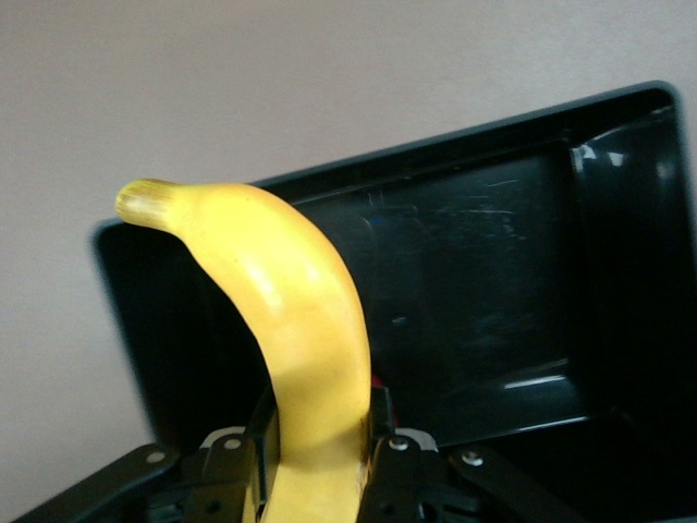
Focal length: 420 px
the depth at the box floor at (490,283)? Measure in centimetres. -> The box floor at (490,283) is at a depth of 32.1 centimetres.
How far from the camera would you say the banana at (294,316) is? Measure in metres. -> The distance from the camera to the banana at (294,316) is 0.135 metres.
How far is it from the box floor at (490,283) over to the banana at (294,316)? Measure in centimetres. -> The box floor at (490,283) and the banana at (294,316) are 22.3 centimetres apart.
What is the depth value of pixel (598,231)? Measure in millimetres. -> The depth of pixel (598,231) is 300 millimetres.
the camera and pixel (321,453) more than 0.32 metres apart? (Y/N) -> N
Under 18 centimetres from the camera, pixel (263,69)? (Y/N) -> N
